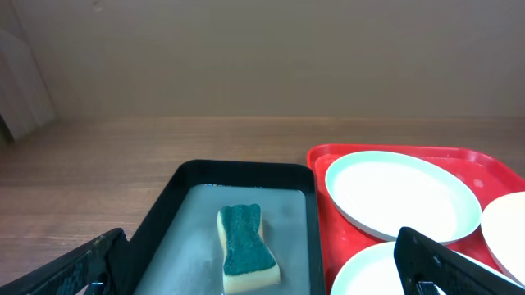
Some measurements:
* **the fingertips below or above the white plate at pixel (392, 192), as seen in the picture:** Below.
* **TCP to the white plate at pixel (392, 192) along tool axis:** 0.239 meters.
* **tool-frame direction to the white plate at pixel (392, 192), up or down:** Down.
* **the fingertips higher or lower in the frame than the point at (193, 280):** Higher.
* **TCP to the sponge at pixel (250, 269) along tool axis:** 0.099 meters.
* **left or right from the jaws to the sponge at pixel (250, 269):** Left.
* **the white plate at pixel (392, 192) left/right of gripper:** Right.
